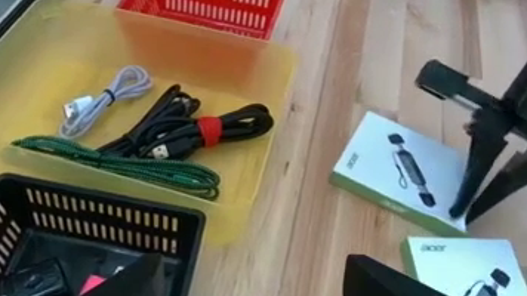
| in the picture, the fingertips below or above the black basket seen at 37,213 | below |
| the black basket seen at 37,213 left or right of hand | left |
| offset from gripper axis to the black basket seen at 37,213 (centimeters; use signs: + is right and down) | [-14.3, 8.2] |
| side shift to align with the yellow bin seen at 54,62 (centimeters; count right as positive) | -17.3 |
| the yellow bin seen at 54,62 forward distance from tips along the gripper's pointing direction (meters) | 0.402 |
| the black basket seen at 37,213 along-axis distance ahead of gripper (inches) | 9.3 |
